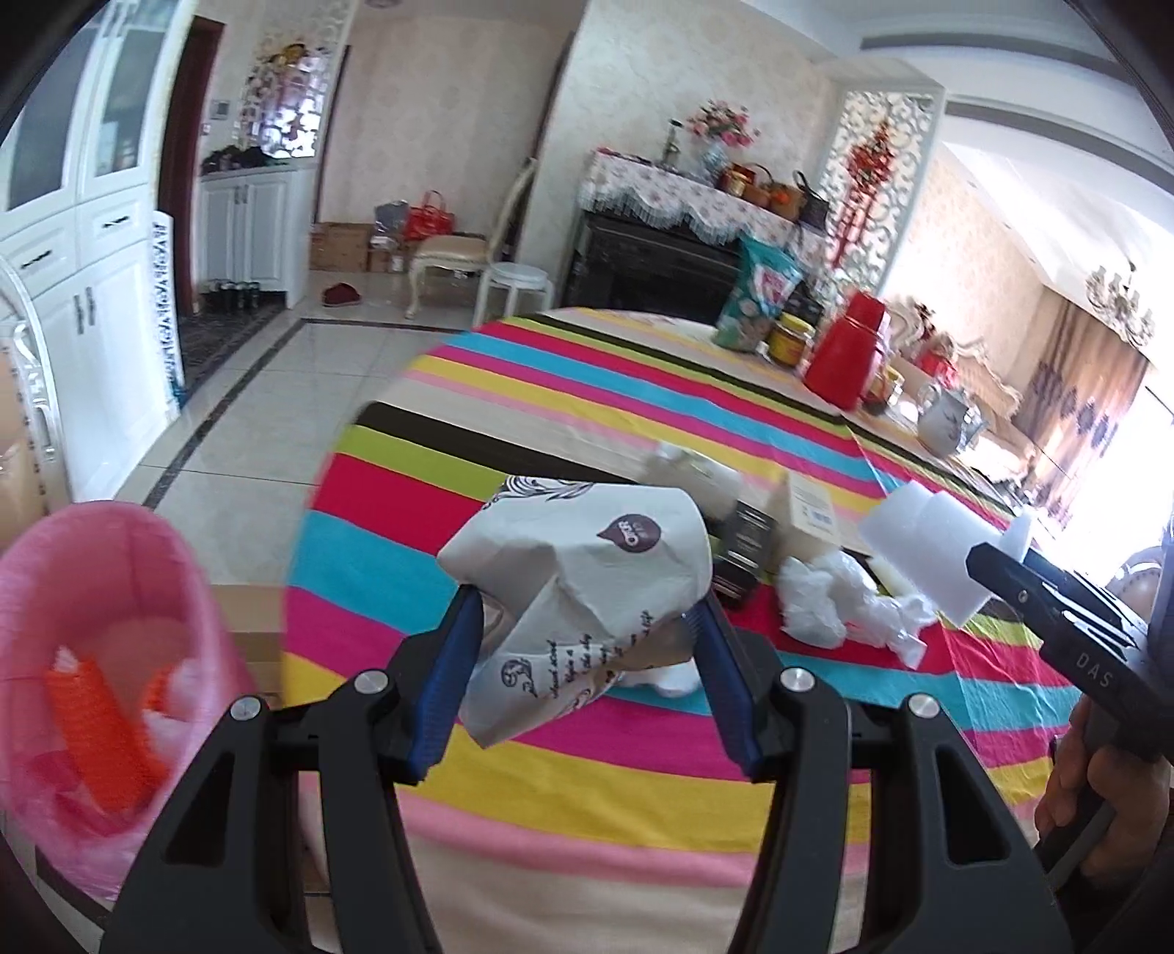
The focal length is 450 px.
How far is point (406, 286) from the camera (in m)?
3.047
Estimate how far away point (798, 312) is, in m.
2.444
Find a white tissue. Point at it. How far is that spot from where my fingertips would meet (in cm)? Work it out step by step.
Where the fingertips would meet: at (584, 601), depth ~ 13.1 cm
White tissue: at (596, 571), depth ~ 10.1 cm
Ahead = object depth - fingertip depth = 10.1 - 13.1 = -3.0 cm
Right of the fingertips ~ 0.3 cm
Down from the fingertips ~ -1.5 cm
Total distance = sqrt(ahead**2 + right**2 + down**2) = sqrt((-3.0)**2 + 0.3**2 + (-1.5)**2) = 3.4 cm
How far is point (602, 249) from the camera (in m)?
2.160
